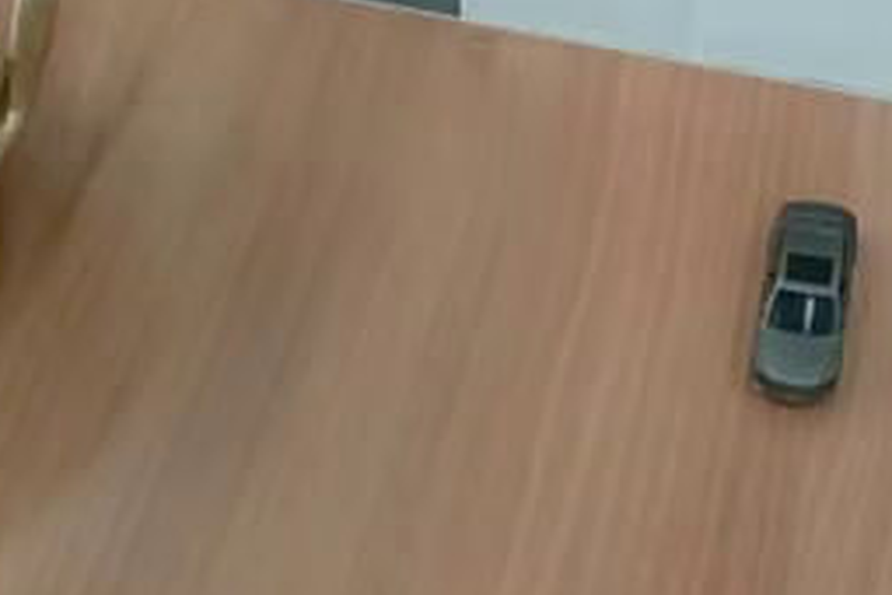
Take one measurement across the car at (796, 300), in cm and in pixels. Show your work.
Actual size ≈ 2.6 cm
Edges: (760, 295), (847, 309)
Size in pixels = sqrt((847 - 760)^2 + (309 - 295)^2) = 88 px
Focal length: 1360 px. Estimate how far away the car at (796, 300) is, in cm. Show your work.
Depth = focal length * actual size / size in pixels = 1360 * 2.6 / 88 = 40.2 cm
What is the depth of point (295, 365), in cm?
40.8
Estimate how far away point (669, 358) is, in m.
0.42
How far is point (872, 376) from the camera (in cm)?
41.6
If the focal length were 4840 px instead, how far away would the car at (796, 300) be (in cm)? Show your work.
Depth = focal length * actual size / size in pixels = 4840 * 2.6 / 88 = 143.0 cm
